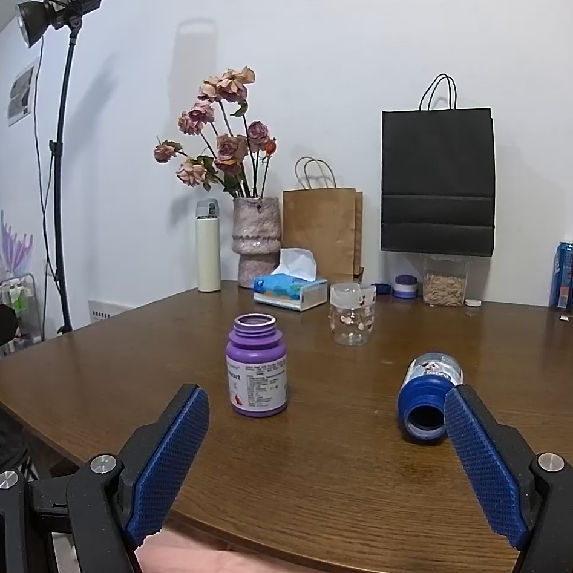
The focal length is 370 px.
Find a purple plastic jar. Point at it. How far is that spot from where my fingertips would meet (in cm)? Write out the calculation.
Where the fingertips would meet: at (330, 390), depth ≈ 12.9 cm
Purple plastic jar: at (257, 350), depth ≈ 35.8 cm
Ahead = object depth - fingertip depth = 35.8 - 12.9 = 22.9 cm
Right of the fingertips ≈ -6.9 cm
Down from the fingertips ≈ 2.5 cm
Total distance = √(ahead² + right² + down²) = √(22.9² + (-6.9)² + 2.5²) = 24.0 cm
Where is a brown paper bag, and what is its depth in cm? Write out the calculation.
Location: (320, 218)
Opposite edges: (282, 219), (362, 219)
Apparent size = 362 - 282 = 80 px
Physical size ≈ 21.2 cm
Depth = focal length × physical size / apparent size = 370 × 21.2 / 80 = 98.0 cm
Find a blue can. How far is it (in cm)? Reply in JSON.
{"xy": [566, 256], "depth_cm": 75.3}
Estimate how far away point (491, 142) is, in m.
0.685
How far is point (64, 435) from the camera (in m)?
0.290
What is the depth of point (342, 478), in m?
0.279
